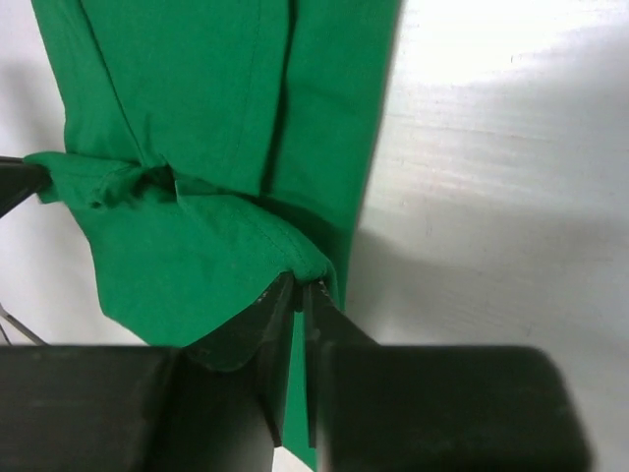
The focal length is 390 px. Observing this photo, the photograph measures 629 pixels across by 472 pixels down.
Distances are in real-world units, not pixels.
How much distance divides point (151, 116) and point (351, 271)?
138 millimetres

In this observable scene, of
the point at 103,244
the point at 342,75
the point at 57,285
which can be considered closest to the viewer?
the point at 342,75

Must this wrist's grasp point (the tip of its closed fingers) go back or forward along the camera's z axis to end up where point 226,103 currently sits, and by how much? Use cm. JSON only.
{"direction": "forward", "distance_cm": 2.7}

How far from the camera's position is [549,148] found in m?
0.117

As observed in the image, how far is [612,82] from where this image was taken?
0.103m

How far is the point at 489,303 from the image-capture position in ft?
0.493

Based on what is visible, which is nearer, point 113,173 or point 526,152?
point 526,152

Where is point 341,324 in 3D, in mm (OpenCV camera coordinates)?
(7, 20, 94)

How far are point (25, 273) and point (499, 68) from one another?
1.969ft

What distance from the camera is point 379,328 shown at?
189mm

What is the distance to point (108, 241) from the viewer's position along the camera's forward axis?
295 millimetres

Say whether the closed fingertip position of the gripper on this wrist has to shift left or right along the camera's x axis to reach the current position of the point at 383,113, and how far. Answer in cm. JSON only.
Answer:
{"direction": "right", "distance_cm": 3.2}

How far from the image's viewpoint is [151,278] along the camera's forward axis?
0.277 meters

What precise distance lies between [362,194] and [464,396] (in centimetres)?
13.4

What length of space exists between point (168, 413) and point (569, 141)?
0.127 meters

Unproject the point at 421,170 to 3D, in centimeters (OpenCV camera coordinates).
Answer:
(4.0, -2.7, 14.4)

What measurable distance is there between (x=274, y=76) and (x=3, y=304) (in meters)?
0.771

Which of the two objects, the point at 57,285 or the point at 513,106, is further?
the point at 57,285

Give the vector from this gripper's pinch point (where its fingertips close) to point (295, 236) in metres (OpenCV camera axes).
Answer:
(-0.002, -0.019, 0.019)

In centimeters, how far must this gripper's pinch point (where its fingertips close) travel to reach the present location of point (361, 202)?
4.5

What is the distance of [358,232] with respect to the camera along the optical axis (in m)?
0.172

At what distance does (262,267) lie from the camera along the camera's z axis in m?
0.189

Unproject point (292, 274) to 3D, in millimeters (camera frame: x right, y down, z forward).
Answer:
(-8, 12, 144)

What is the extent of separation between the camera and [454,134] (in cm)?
13.1

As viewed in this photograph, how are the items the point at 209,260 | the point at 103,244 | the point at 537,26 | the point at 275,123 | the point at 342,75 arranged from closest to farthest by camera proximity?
the point at 537,26 → the point at 342,75 → the point at 275,123 → the point at 209,260 → the point at 103,244

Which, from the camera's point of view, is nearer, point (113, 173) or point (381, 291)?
point (381, 291)

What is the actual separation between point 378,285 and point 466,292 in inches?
1.55
